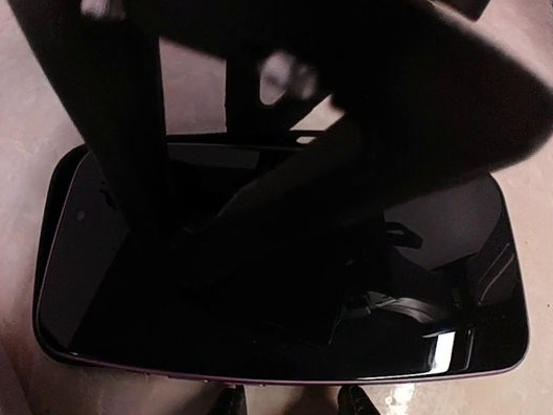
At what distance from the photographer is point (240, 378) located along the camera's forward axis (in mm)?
89

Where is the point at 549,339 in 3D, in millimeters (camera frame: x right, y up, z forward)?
(104, -50, 108)

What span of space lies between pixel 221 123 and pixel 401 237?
0.263 feet

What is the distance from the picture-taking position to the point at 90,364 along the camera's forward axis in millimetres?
96

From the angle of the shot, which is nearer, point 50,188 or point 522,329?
point 522,329

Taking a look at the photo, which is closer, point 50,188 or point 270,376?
point 270,376

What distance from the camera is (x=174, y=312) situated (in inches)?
3.78

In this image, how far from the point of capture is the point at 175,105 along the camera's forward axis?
0.145 m

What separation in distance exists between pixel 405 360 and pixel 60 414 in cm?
10.8

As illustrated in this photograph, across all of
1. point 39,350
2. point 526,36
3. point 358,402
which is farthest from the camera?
point 526,36

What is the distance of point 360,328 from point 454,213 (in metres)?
0.052

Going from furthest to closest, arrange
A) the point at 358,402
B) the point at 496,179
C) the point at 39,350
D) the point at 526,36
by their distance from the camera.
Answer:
the point at 526,36 > the point at 496,179 > the point at 39,350 > the point at 358,402

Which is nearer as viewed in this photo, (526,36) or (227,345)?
(227,345)

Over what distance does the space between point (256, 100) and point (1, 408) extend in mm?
127

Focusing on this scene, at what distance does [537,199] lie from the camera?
0.441 ft

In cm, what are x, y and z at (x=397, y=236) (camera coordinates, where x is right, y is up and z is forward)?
(3.7, -0.9, 10.8)

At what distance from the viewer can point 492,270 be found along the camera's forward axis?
10.5 centimetres

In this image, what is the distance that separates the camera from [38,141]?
0.444 feet

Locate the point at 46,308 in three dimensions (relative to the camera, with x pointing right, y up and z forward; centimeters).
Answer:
(-7.0, -3.0, 9.5)

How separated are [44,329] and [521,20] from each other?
316 mm

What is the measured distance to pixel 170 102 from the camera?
145mm

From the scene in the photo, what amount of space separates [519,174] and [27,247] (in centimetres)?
20.4

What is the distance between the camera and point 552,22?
0.679 ft
